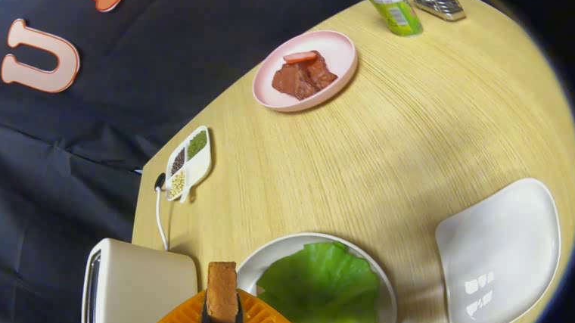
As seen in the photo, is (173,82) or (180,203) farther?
(173,82)

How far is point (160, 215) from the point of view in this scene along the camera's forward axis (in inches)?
19.34

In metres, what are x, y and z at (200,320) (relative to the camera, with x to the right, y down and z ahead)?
(-0.036, 0.085, 0.088)

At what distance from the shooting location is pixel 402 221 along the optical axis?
0.214 m

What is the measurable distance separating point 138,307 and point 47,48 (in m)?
0.763

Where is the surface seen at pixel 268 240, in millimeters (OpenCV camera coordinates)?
(-20, 112, 297)

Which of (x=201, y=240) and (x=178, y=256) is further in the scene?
(x=201, y=240)

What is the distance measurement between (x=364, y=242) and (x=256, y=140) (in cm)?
26.2

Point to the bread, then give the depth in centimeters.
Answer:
[221,289], 10.7 centimeters

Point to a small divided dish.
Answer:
[188, 163]

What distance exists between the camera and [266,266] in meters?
0.257

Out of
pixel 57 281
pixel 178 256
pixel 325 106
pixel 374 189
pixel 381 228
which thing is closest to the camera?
pixel 381 228

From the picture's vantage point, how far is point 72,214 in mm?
680

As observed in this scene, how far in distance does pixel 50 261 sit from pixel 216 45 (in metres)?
1.018

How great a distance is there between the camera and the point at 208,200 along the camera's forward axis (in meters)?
0.410

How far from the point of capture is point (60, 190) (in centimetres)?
65.6

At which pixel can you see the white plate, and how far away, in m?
[389,304], 0.165 m

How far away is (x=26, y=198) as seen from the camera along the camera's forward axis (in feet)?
1.766

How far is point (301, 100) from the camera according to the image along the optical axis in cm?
36.5

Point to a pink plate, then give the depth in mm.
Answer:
[343, 54], 369 mm

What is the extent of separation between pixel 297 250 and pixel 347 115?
0.668 ft

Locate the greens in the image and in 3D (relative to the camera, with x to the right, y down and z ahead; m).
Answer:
[322,292], at (0.040, 0.135, 0.200)

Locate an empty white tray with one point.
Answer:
(497,256)
